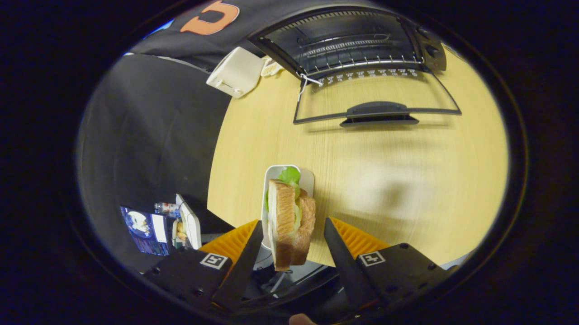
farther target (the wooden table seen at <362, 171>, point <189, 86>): Point <189, 86>.
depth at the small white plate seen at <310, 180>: 0.218 m.
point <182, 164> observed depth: 0.680 m.
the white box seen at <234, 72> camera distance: 0.321 m.
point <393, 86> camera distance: 0.162 m.
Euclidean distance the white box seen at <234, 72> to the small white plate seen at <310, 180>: 0.410 m.
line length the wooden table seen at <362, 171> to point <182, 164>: 0.887 m.
